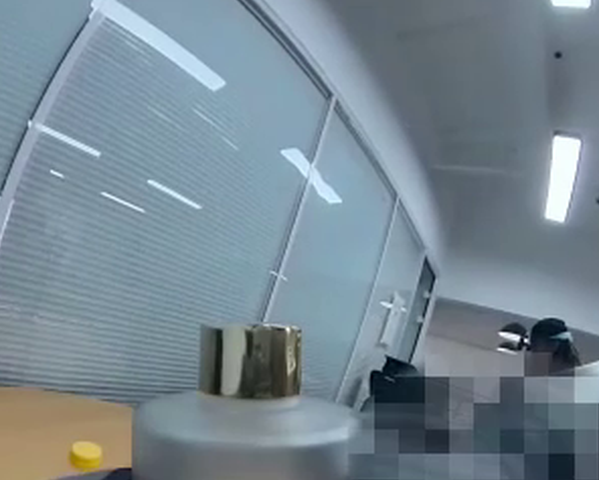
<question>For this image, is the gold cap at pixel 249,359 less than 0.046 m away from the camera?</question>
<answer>no</answer>
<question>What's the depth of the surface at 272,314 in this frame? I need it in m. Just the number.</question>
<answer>1.43</answer>
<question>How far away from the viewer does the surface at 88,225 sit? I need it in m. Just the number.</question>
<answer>0.77</answer>
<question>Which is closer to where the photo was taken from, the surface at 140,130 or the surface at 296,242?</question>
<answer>surface at 140,130</answer>
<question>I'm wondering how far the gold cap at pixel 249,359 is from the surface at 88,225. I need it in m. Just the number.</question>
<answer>0.92</answer>
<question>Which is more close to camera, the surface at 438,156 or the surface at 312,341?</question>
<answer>surface at 312,341</answer>
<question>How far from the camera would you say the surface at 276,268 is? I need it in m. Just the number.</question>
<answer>1.43</answer>
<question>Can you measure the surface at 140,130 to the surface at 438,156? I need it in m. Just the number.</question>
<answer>3.27</answer>
